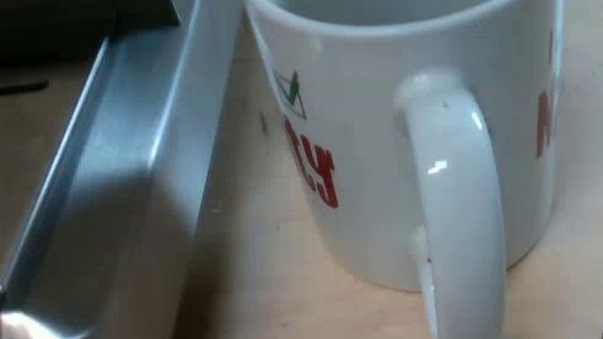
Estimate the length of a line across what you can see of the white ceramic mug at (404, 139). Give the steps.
Physical size ≈ 7.4 cm
Endpoints: (289, 139), (553, 139)
Size in pixels = 553 − 289 = 264 px
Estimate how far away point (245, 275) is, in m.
0.243
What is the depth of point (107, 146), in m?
0.209
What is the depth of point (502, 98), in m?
0.181
